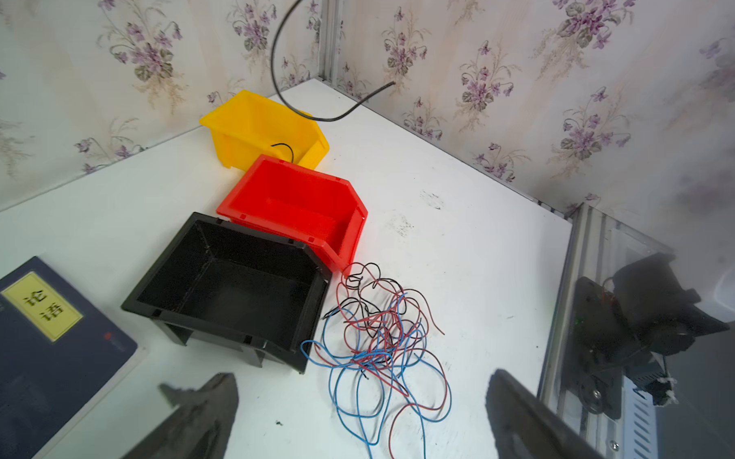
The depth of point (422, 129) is 0.75 m.
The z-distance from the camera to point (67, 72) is 0.36 m.
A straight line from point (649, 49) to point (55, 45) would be 0.88 m long.
